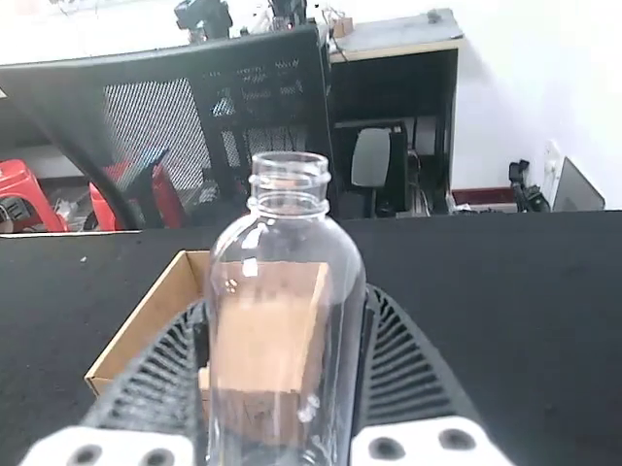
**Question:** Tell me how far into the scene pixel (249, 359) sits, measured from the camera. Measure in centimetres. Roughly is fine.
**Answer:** ~11 cm

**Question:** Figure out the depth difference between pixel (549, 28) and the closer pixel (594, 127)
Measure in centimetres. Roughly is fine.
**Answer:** ~20 cm

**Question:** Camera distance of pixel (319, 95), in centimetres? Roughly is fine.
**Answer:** ~60 cm

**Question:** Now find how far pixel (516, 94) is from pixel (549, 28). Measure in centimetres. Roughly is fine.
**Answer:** ~26 cm

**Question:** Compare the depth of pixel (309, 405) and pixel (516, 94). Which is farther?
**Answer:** pixel (516, 94)

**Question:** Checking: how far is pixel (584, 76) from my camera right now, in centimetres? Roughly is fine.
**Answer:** ~116 cm

